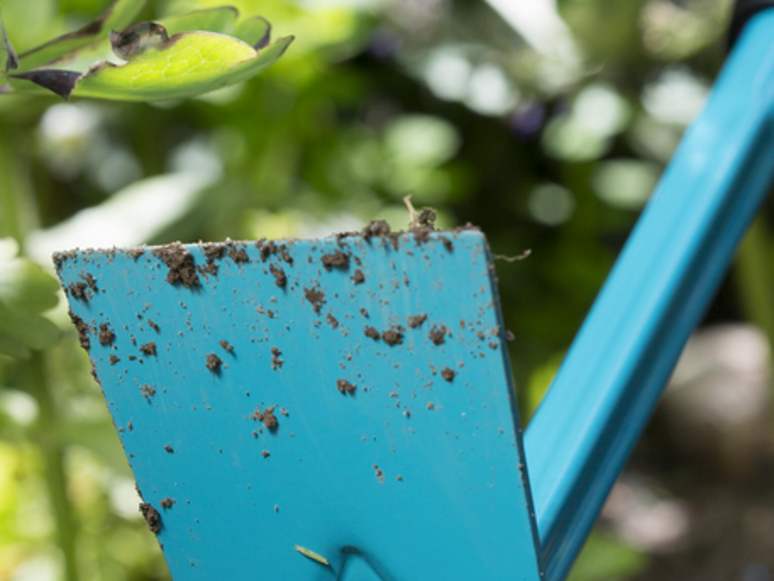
Input: distance from camera to the stem at (46, 422)?
Output: From the look of it, the stem at (46, 422) is 37 centimetres from the camera.
Input: Estimate the actual length of the sunlit leaf at (168, 70).
Output: Based on the photo, the length of the sunlit leaf at (168, 70) is estimated at 4 centimetres.
